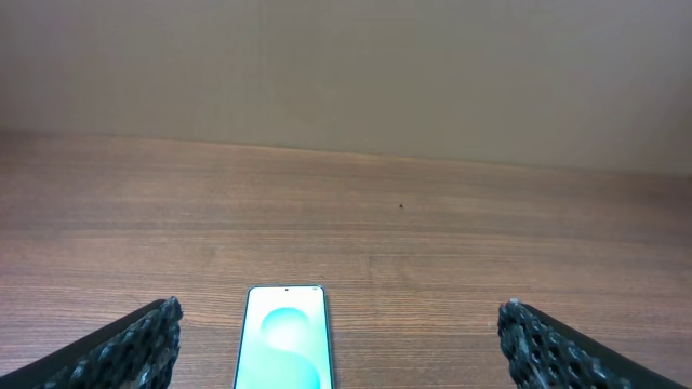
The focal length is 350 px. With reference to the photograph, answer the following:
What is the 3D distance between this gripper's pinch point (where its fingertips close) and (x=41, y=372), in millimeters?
62

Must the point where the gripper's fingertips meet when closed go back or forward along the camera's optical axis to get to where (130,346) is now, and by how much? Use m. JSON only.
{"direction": "back", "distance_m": 0.019}

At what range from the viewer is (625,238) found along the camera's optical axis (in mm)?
478

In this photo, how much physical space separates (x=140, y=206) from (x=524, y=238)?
48.1 cm

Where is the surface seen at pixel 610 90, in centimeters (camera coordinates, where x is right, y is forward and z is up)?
(46.1, 60.7, 18.4)

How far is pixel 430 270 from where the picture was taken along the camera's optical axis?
376 mm

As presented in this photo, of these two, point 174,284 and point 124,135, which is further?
point 124,135

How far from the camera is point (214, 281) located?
33.0 cm

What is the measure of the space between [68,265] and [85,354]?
1.113 feet

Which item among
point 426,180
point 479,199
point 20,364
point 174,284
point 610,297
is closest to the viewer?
point 20,364

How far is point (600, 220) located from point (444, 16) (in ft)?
1.26

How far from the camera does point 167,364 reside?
9.2cm

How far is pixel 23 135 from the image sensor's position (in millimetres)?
548

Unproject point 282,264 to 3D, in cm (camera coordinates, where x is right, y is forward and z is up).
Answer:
(-6.6, 36.1, -7.1)

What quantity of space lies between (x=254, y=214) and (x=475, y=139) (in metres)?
0.42

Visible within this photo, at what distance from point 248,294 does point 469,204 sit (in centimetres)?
34.1

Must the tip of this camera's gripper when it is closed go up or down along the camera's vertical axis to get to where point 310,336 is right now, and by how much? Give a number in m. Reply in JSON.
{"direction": "down", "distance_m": 0.079}

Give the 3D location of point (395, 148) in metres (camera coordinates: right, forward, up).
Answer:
(0.087, 0.633, 0.085)

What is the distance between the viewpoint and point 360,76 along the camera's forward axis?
56.5 centimetres

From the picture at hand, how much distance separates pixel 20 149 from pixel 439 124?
654 mm

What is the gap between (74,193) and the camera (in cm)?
42.7

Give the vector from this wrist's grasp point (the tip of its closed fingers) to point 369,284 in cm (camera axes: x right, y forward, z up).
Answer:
(2.3, 25.2, -5.5)

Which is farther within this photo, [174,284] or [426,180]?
[426,180]

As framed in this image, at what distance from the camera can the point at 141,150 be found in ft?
1.80

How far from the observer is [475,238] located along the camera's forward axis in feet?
1.44

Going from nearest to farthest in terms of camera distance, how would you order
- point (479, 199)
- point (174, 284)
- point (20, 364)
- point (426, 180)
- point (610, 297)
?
point (20, 364) < point (174, 284) < point (610, 297) < point (479, 199) < point (426, 180)

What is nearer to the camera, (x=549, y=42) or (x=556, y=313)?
(x=556, y=313)
